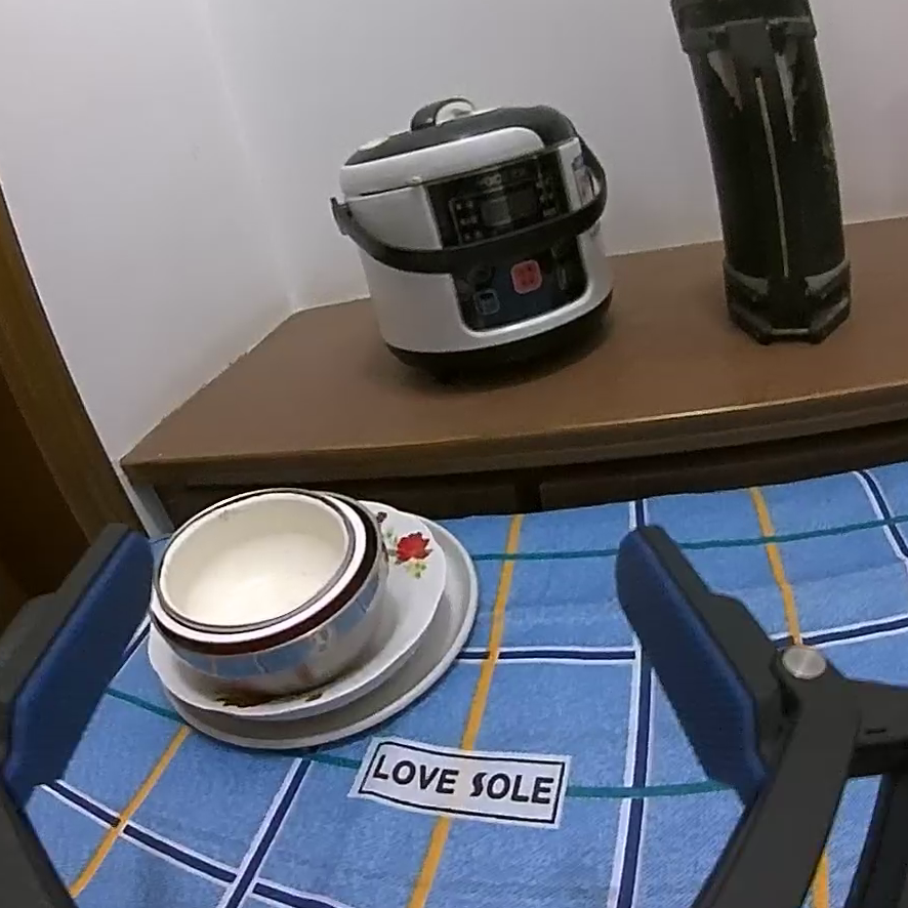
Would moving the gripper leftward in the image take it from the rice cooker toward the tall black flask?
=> no
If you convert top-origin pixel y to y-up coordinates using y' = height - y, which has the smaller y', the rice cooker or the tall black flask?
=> the rice cooker
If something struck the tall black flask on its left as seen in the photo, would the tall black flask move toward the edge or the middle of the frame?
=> the edge
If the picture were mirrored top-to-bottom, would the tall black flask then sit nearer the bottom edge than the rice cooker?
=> yes
